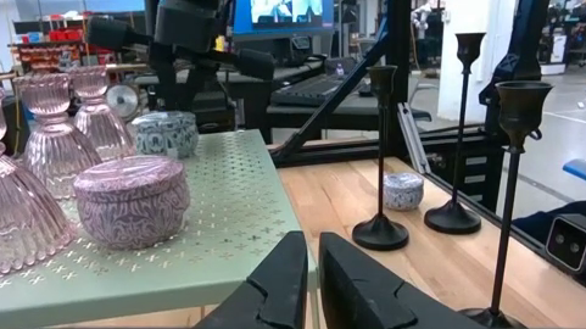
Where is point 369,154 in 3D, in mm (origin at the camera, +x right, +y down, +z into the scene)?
(158, -21, 829)

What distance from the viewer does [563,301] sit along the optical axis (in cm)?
36.0

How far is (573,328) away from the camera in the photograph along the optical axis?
33.7cm

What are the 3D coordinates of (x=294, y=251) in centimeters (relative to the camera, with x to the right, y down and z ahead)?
(0.0, 2.0, 9.0)

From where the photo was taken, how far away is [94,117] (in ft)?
1.27

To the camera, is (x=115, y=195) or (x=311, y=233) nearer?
(x=115, y=195)

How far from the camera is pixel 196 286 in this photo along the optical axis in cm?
18.4

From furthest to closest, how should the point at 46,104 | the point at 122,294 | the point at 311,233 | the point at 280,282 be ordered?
the point at 311,233 > the point at 46,104 > the point at 122,294 > the point at 280,282

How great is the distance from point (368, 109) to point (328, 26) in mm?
712

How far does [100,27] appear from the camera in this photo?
1.213 feet

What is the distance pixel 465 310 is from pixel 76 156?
36.2cm

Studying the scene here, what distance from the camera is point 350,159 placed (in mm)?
827

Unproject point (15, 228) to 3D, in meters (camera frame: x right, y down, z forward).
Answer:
(-0.149, 0.034, 0.203)

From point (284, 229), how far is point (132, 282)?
8.8 cm

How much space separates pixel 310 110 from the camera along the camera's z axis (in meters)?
1.03

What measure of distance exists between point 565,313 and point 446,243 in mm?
148

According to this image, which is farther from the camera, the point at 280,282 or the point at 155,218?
the point at 155,218

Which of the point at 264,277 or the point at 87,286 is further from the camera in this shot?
the point at 87,286

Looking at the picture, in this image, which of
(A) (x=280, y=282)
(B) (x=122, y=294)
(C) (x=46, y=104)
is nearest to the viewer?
(A) (x=280, y=282)

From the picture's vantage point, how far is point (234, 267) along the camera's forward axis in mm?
195

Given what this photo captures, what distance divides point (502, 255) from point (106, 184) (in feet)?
0.92

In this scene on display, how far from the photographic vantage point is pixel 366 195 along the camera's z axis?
2.092 ft

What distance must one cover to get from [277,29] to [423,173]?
29.30 inches
